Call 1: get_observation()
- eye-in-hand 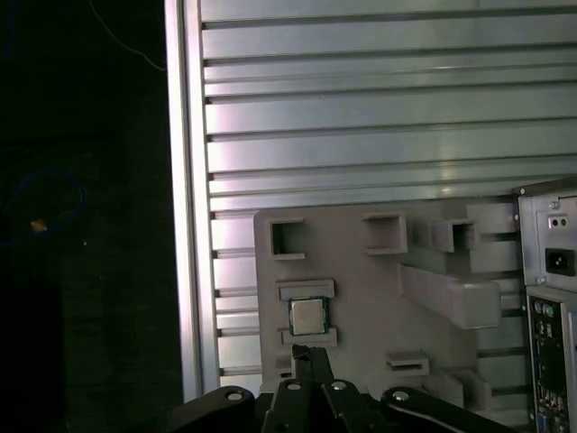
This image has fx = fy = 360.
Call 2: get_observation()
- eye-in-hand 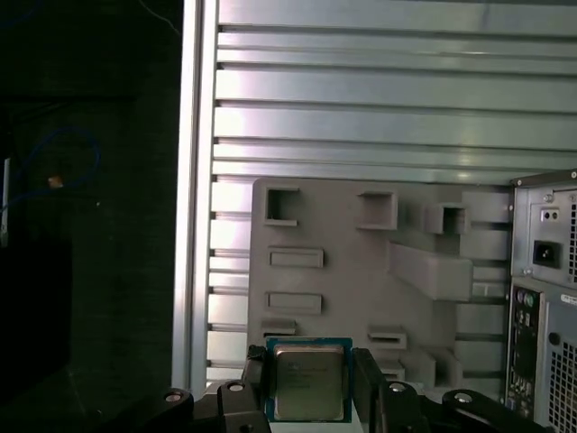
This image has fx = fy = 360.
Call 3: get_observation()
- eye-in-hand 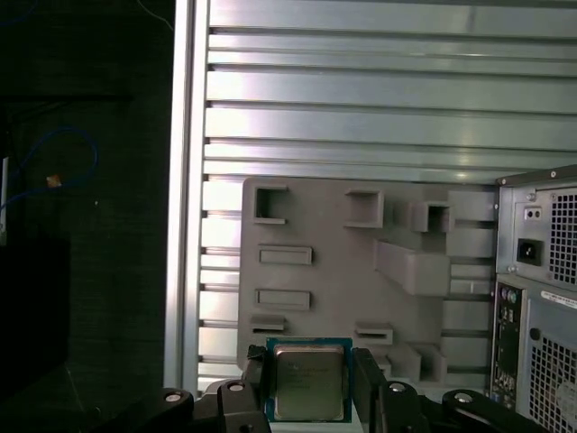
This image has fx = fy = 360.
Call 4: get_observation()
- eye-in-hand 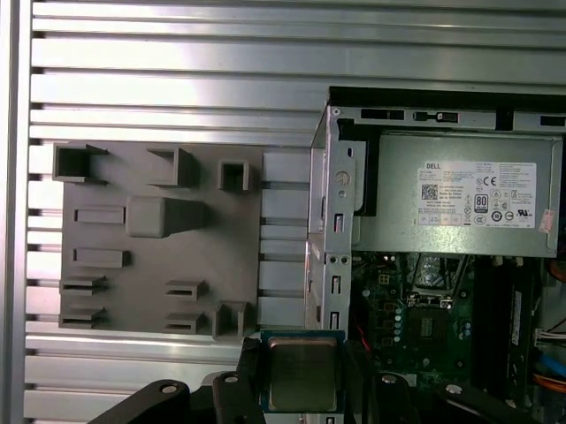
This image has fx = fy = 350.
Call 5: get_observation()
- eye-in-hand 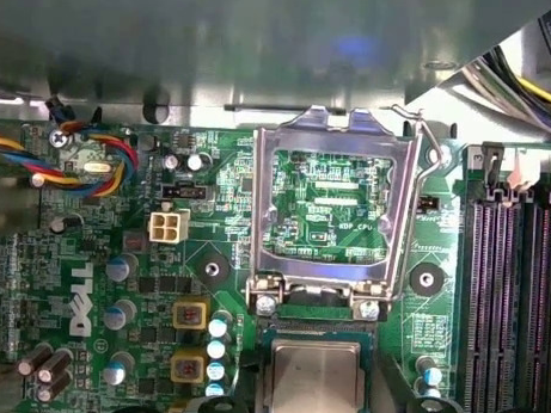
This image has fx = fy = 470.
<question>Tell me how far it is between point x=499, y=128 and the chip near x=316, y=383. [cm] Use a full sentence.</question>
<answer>As the crow flies, point x=499, y=128 to the chip near x=316, y=383 is 11.3 centimetres.</answer>
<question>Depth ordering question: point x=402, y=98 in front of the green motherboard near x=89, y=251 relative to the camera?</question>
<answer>yes</answer>
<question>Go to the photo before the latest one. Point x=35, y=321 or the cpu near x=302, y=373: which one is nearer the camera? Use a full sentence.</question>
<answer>Comparing how far point x=35, y=321 and the cpu near x=302, y=373 are from the camera, the nearer is the cpu near x=302, y=373.</answer>
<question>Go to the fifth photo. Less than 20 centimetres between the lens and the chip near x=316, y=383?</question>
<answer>yes</answer>
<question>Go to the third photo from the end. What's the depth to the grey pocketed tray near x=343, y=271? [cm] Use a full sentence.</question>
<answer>The grey pocketed tray near x=343, y=271 is at a depth of 37.9 centimetres.</answer>
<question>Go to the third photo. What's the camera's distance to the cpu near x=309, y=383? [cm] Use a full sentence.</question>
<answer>From the lens, the cpu near x=309, y=383 is about 14.6 centimetres away.</answer>
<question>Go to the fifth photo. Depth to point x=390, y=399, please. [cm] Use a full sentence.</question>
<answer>The camera sees point x=390, y=399 at a depth of 12.6 centimetres.</answer>
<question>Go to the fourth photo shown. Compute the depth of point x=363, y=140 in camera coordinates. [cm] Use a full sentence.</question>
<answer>In camera coordinates, point x=363, y=140 has a depth of 21.4 centimetres.</answer>
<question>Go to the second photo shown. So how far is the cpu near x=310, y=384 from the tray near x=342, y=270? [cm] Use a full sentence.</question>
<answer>The segment joining the cpu near x=310, y=384 and the tray near x=342, y=270 has a length of 22.6 centimetres.</answer>
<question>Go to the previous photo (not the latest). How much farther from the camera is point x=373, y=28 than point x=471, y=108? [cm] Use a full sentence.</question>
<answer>Along the optical axis, point x=373, y=28 is offset behind point x=471, y=108 by 16.6 centimetres.</answer>
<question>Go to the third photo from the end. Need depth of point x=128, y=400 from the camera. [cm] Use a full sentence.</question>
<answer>Measured from the camera, point x=128, y=400 is 123.9 centimetres away.</answer>
